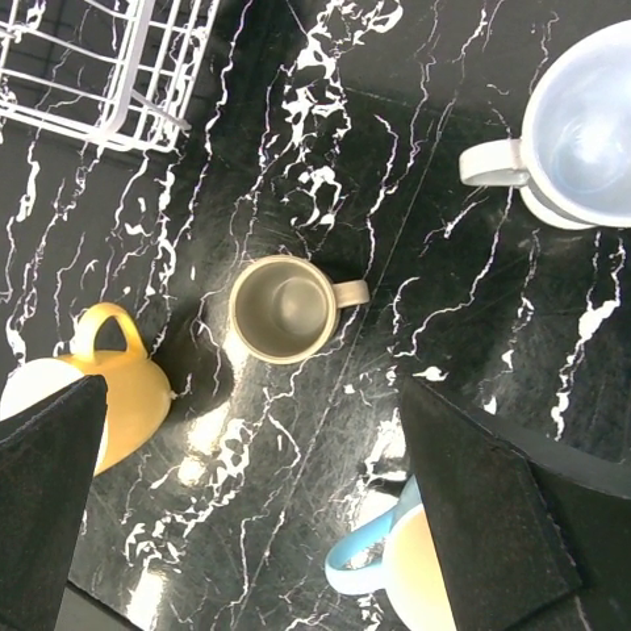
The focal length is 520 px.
Does moving the grey-brown mug located at <283, 306> rightward, as the camera sees it, eat into the gap between it and the pale blue mug located at <607, 125>? Yes
Scanning the image like a line of Arabic text, which would you come to first, the pale blue mug located at <607, 125> or the grey-brown mug located at <283, 306>? The pale blue mug
